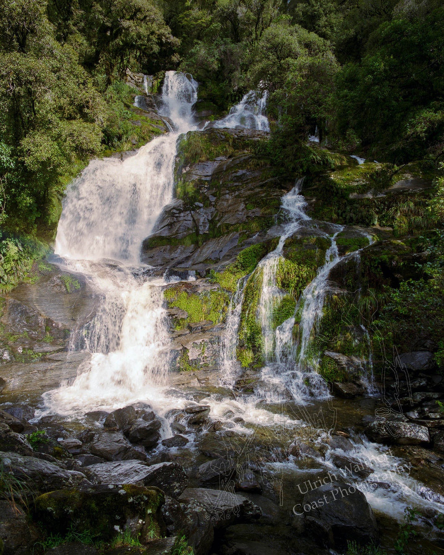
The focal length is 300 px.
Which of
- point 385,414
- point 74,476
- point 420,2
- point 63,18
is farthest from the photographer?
point 63,18

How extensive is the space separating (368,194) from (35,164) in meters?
12.9

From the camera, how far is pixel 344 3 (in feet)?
88.3

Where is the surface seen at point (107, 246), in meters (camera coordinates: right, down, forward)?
(-5.86, -1.61, 15.64)

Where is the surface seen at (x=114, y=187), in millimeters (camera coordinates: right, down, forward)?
(-5787, -4870, 16469)

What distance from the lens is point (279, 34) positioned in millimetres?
18625

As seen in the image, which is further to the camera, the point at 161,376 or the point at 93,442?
the point at 161,376

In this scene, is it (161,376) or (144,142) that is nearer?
(161,376)

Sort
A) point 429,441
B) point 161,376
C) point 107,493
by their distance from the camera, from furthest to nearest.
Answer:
point 161,376 → point 429,441 → point 107,493

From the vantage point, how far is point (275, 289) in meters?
9.92

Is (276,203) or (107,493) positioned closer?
(107,493)

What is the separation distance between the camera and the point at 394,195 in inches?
476

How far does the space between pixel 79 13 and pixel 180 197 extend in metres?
17.0

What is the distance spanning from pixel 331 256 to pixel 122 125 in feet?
51.2

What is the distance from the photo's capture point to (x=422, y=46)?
1111cm

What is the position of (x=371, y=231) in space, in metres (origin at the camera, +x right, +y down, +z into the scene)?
(5.57, -1.70, 11.32)

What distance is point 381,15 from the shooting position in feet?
74.5

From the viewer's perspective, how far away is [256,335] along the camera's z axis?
31.4 ft

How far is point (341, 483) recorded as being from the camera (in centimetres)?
420

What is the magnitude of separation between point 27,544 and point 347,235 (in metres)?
11.2

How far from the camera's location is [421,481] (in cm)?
455

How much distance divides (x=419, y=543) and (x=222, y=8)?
33.3 meters

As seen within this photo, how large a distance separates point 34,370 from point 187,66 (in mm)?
26437
